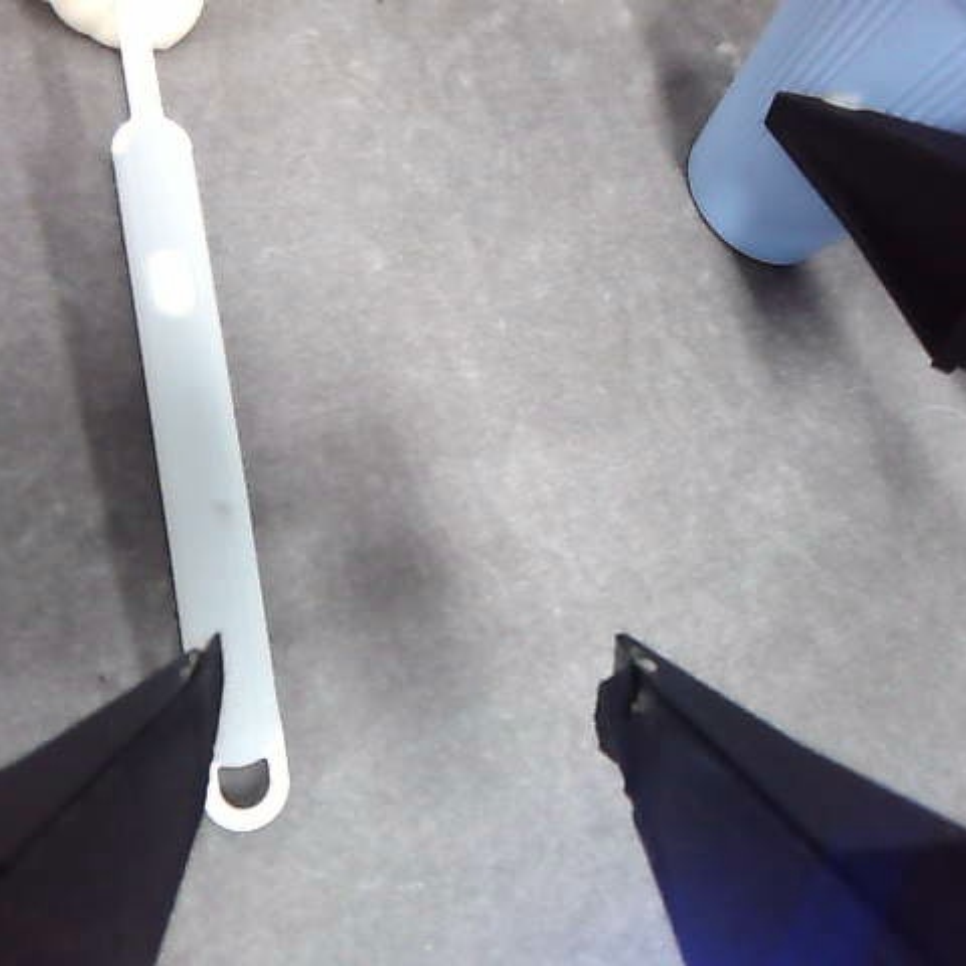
**In the wrist-mounted camera's picture, how far above or below the tool's aim does the cup at pixel (x=761, y=178) appear?
A) 6.1 cm up B) 6.1 cm down**
A) 6.1 cm up

**does the handle at pixel (x=192, y=403) fall within 25 cm of gripper tips
A) Yes B) No**
A) Yes

**how much further does the gripper need to advance to be level with the cup at pixel (x=761, y=178)
A) 5.3 cm B) 2.9 cm C) 10.0 cm D) 18.6 cm**
D) 18.6 cm

**Which way is the cup at pixel (x=761, y=178), left or right of the gripper jaws?
A) right B) left**
A) right

